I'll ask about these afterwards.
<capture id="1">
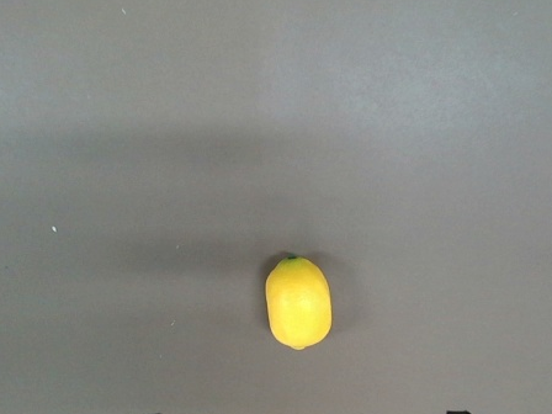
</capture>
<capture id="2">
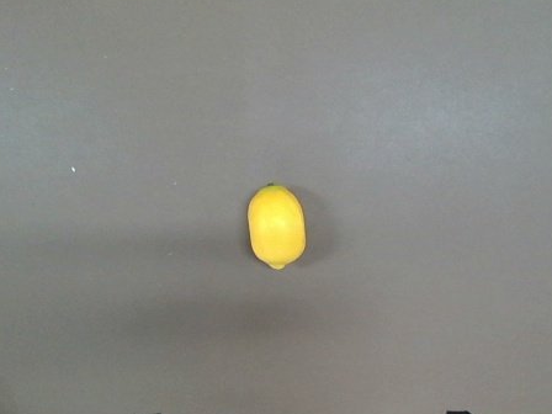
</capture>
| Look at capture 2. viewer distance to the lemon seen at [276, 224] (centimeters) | 50.1 |
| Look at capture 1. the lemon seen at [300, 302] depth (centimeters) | 43.1 |
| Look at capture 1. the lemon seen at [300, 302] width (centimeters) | 6.1 |
